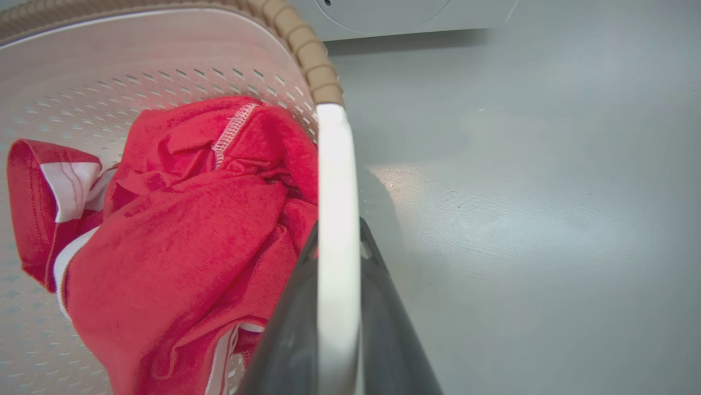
How much distance separates the camera from the spot at <216, 97>? Answer in a sentence.
It's about 17.3cm away.
Is the spot at <223, 155> further away from the camera than the spot at <596, 291>? Write 1 for yes and 0 for no.
0
distance camera the spot at <471, 71>
Tell me briefly.
Maybe 25.2cm.
Tell me how far it is between the spot at <573, 260> and the spot at <223, 155>. Tell me briefly.
Best guess: 28.7cm.
